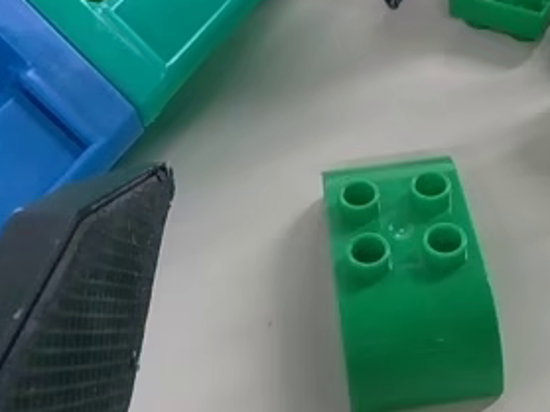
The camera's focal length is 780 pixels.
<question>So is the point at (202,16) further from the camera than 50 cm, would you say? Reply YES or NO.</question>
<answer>NO</answer>
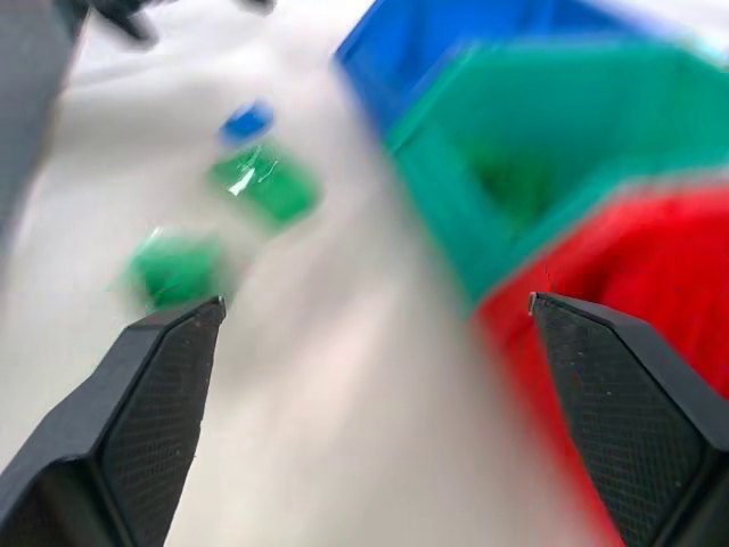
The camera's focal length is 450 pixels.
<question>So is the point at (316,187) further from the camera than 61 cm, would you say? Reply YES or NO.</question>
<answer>NO</answer>
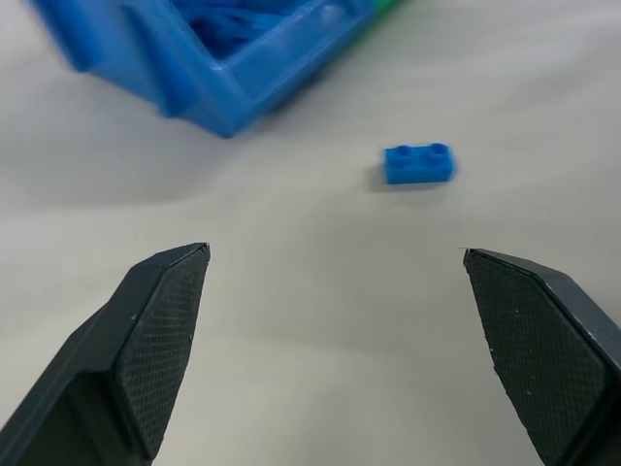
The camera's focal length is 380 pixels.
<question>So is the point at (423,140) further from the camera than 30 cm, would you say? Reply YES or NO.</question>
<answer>NO</answer>
